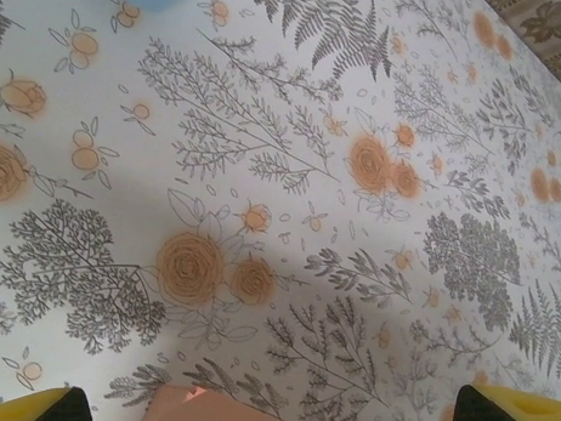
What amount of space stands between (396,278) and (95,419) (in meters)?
0.234

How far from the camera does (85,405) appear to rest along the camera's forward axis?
8.8 cm

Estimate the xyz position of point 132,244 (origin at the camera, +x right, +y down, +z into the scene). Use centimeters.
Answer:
(-7.6, 1.7, 23.9)

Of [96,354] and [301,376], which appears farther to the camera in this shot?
[301,376]

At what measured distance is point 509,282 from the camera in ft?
1.521

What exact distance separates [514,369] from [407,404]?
0.159 m

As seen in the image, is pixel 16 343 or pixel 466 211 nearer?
pixel 16 343

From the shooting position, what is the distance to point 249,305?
0.275 metres

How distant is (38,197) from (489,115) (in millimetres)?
441

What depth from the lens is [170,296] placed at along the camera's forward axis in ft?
0.807

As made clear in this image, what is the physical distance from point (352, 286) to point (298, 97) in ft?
0.448

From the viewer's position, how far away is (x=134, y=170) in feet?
0.811

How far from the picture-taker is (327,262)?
320mm

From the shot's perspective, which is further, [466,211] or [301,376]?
[466,211]

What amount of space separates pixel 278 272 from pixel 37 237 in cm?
14.0

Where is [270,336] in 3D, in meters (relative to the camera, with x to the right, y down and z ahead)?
(-0.006, 0.076, 0.280)

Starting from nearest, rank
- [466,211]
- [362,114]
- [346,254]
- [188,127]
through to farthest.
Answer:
[188,127] < [346,254] < [362,114] < [466,211]

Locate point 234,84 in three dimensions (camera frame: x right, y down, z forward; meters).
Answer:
(-0.029, -0.079, 0.299)

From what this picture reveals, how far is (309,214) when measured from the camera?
1.042 ft

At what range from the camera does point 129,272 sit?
0.235 meters

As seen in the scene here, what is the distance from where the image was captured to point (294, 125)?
1.065 feet

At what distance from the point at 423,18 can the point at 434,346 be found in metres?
0.296

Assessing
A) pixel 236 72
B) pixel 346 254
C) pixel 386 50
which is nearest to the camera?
pixel 236 72
